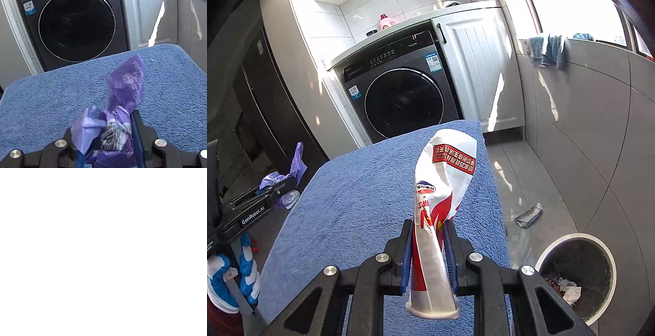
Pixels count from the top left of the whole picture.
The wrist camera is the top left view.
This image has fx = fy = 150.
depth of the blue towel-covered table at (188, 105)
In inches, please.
11 inches.
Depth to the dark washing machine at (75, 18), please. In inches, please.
33 inches.
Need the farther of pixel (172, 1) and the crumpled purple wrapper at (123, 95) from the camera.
Pixel (172, 1).
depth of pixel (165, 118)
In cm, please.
27 centimetres.
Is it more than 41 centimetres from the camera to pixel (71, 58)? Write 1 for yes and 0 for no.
1
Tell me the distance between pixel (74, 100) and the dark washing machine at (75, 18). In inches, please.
26 inches.
